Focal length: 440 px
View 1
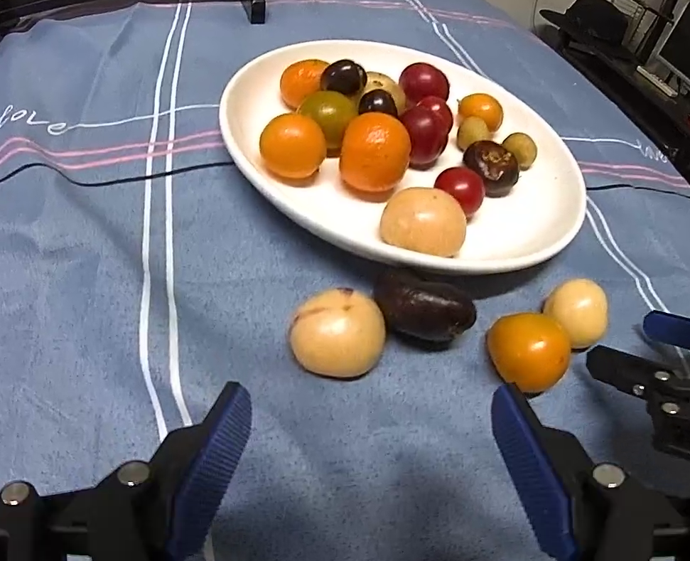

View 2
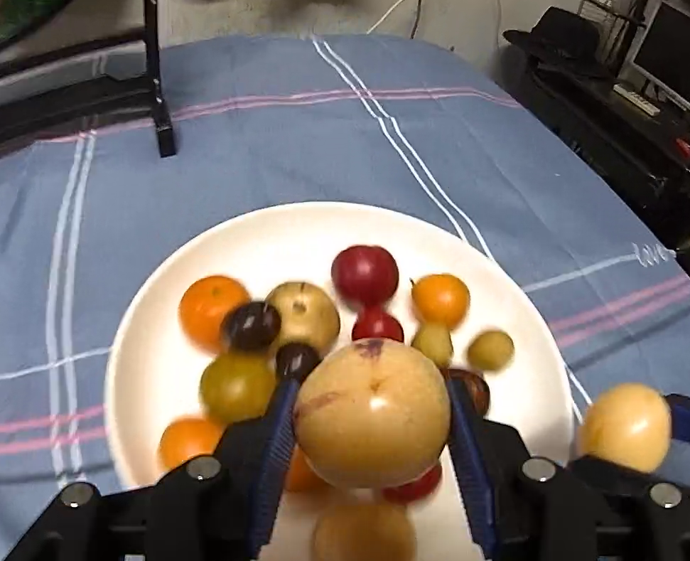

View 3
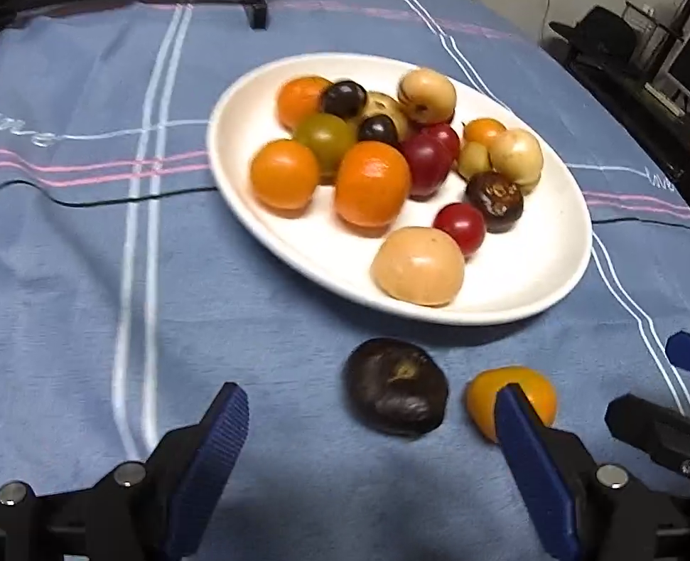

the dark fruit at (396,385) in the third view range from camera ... 17.4 cm
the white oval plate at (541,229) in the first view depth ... 26.1 cm
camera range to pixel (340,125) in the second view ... 41.6 cm
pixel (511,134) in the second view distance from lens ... 44.9 cm
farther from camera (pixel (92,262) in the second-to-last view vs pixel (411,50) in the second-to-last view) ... pixel (411,50) in the second-to-last view
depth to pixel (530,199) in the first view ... 29.0 cm
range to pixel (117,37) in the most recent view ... 34.0 cm
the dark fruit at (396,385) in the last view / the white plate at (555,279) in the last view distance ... 12.3 cm
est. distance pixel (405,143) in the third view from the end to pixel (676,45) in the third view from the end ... 155.1 cm
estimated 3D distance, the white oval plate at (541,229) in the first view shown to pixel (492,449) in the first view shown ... 15.0 cm
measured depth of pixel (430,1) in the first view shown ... 53.1 cm
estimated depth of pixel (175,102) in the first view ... 29.4 cm
